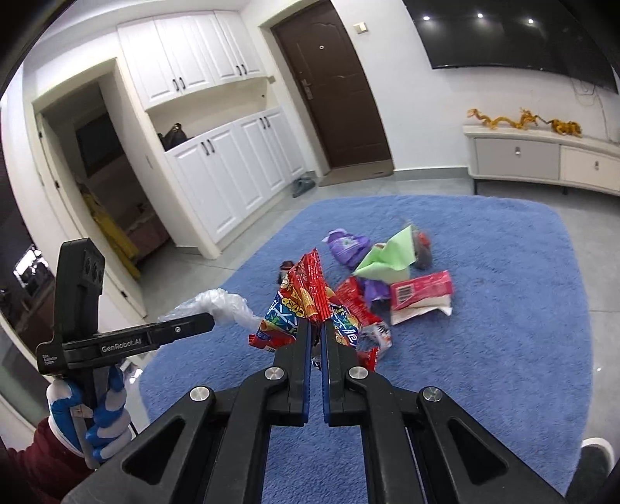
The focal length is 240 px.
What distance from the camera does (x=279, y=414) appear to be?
0.065 meters

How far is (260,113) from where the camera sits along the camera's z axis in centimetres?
197.4

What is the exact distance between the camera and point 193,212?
63.28 inches

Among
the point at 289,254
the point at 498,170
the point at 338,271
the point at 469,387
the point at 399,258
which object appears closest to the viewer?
the point at 469,387

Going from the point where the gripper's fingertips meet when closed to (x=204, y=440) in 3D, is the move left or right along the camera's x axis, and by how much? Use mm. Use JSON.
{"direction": "left", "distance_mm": 33}

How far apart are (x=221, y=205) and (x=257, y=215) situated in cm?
39.8

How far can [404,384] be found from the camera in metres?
0.186

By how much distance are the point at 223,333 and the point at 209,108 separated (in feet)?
7.437

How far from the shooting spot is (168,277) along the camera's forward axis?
195.9 centimetres

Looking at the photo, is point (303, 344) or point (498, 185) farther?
point (498, 185)

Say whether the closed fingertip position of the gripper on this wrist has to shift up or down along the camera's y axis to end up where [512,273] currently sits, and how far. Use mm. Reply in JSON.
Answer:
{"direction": "up", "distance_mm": 26}

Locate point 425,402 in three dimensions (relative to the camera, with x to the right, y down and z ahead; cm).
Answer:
(3.6, 4.5, 6.3)

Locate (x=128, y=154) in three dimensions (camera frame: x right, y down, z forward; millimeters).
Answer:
(-1795, -1051, 1591)

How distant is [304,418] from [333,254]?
0.233 meters

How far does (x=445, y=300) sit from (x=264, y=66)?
2.814 meters

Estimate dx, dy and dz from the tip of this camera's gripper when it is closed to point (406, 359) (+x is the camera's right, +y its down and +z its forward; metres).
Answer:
(0.086, 0.055, 0.076)

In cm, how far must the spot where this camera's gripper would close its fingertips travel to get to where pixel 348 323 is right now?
1.9

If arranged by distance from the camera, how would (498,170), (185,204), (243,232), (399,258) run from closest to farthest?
(399,258), (498,170), (185,204), (243,232)

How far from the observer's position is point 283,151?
2294mm

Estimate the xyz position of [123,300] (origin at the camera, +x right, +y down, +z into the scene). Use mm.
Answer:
(-1300, 244, 1223)

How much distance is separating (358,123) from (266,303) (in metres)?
2.385

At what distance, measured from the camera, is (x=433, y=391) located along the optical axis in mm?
67

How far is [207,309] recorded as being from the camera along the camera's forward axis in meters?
0.204

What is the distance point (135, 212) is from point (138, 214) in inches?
2.40

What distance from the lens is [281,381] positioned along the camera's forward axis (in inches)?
2.90

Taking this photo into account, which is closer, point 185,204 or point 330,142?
point 185,204

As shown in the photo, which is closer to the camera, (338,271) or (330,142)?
(338,271)
